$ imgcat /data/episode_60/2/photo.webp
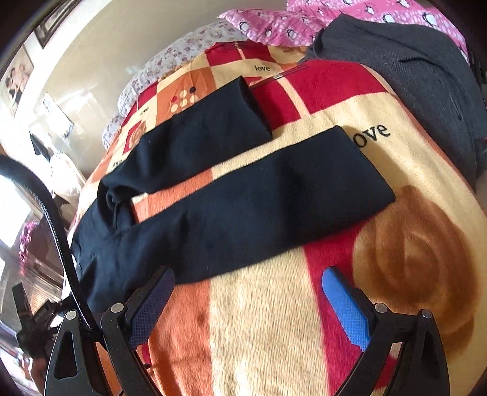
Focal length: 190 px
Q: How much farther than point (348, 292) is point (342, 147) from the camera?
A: approximately 0.070 meters
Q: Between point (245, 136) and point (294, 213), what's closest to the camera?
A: point (294, 213)
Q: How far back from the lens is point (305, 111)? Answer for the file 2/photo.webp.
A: approximately 0.191 meters
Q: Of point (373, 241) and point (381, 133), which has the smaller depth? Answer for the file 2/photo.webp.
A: point (373, 241)
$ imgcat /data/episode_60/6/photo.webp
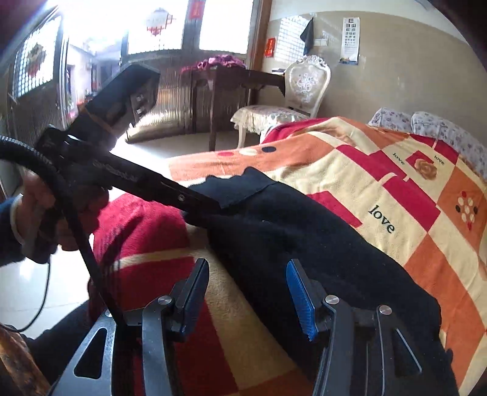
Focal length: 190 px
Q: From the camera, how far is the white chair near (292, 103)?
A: approximately 1.394 meters
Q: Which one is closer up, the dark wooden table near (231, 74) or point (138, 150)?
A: the dark wooden table near (231, 74)
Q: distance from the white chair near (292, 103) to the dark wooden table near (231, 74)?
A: approximately 0.582 meters
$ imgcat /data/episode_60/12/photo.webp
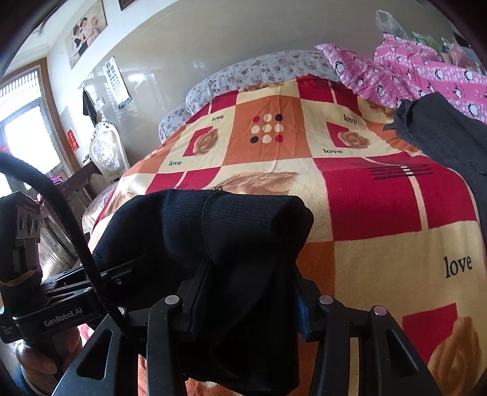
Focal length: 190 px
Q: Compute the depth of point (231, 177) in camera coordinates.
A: approximately 0.451 meters
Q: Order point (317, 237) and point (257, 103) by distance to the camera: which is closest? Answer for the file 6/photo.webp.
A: point (317, 237)
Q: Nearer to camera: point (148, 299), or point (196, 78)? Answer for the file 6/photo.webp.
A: point (148, 299)
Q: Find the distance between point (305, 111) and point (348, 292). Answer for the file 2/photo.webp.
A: approximately 0.198 meters
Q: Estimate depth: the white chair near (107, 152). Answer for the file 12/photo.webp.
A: approximately 1.220 meters
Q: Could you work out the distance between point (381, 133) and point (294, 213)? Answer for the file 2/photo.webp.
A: approximately 0.132 meters
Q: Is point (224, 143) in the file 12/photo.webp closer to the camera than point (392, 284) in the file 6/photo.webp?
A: nope
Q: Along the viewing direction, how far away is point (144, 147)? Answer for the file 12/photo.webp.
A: approximately 1.332 meters
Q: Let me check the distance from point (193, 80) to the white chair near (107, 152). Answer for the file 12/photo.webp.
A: approximately 0.945 meters
